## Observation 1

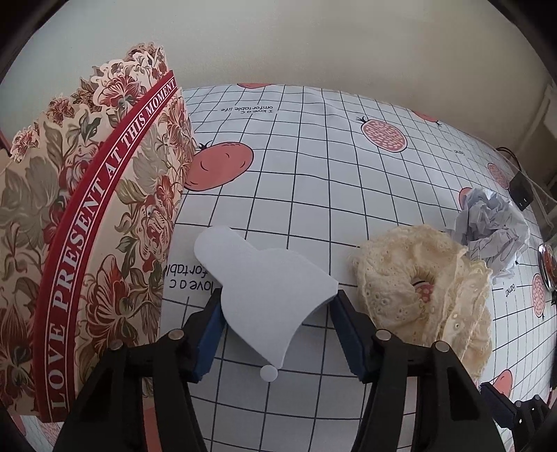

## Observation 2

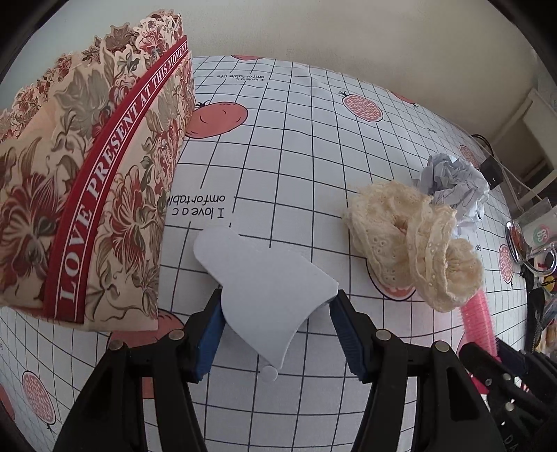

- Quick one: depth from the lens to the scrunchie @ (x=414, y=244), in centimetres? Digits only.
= 10.4
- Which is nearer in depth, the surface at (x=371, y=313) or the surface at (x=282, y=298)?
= surface at (x=282, y=298)
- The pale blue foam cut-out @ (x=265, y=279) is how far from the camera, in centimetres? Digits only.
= 10.8
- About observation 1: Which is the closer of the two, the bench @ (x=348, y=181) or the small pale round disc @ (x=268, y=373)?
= small pale round disc
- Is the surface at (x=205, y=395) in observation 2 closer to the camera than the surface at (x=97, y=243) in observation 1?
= No.
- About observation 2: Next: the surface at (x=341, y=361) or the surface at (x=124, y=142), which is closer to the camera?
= surface at (x=124, y=142)
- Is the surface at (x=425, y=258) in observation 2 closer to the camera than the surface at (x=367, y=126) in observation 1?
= Yes.
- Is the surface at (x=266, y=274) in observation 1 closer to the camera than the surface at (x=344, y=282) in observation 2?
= Yes.
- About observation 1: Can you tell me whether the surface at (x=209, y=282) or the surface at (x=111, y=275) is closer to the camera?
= surface at (x=111, y=275)
